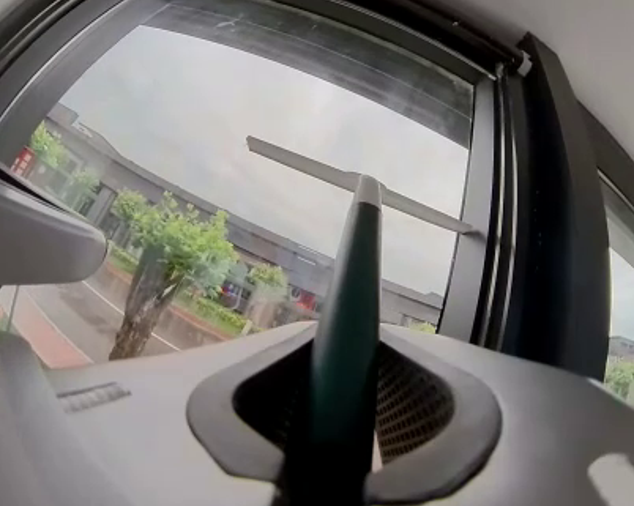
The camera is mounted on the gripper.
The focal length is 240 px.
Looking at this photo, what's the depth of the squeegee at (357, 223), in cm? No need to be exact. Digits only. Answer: 12
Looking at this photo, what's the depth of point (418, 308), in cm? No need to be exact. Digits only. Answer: 24
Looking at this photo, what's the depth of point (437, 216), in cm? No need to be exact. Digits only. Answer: 20
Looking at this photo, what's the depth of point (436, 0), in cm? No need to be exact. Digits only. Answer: 19
